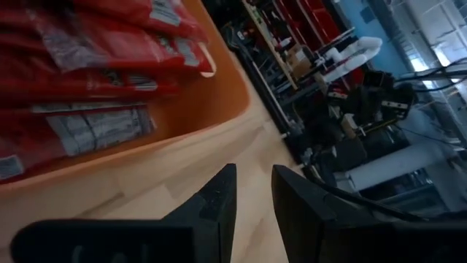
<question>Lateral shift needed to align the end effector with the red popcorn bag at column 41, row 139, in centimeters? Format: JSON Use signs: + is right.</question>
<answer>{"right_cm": -14.7}</answer>
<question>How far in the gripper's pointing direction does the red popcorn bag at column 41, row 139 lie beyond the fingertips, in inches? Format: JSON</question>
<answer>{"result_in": 2.2}</answer>
